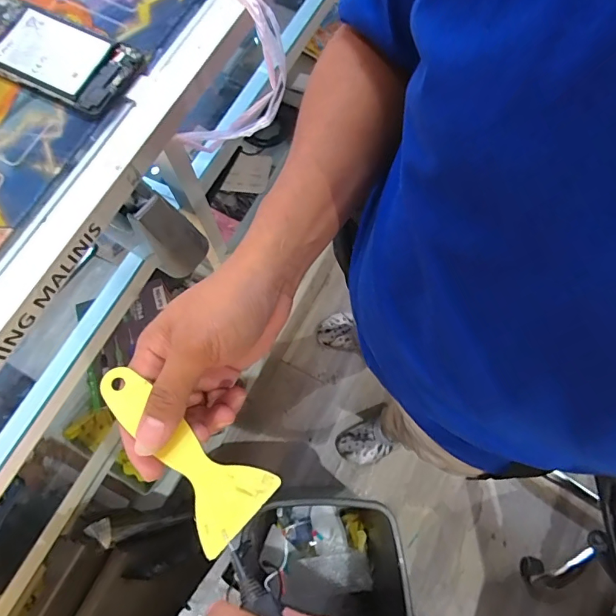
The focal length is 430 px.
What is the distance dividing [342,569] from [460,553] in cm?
41.3

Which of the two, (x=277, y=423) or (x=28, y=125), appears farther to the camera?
(x=277, y=423)

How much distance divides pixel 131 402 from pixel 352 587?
0.973m

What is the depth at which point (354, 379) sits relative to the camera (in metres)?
1.327

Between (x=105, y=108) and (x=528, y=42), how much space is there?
0.989 feet

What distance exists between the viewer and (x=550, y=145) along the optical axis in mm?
167

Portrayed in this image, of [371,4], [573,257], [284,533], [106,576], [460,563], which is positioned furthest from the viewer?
[460,563]

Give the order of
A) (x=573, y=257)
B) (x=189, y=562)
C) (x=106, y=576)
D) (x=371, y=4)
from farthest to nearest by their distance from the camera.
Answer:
(x=189, y=562) > (x=106, y=576) > (x=371, y=4) > (x=573, y=257)

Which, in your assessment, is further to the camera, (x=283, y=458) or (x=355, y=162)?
(x=283, y=458)

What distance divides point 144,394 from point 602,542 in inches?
39.79

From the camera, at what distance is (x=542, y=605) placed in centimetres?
119.4

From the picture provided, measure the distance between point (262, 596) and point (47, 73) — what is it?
0.396 meters

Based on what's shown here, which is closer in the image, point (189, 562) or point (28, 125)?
point (28, 125)

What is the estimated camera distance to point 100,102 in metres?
0.333

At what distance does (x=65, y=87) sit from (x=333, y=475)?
3.770ft

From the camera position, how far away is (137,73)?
0.345 meters

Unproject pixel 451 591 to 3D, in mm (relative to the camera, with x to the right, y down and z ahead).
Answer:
(396, 779, 1176)

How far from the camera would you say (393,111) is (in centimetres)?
32.8

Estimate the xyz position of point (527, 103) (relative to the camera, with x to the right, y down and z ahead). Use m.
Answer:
(0.087, -0.080, 0.169)

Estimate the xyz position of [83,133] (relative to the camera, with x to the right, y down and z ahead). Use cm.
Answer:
(-17.3, -13.5, 33.0)

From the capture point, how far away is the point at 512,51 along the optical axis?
0.170 m

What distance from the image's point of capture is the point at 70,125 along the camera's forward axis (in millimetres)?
332

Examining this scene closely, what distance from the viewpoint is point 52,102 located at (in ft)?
1.102
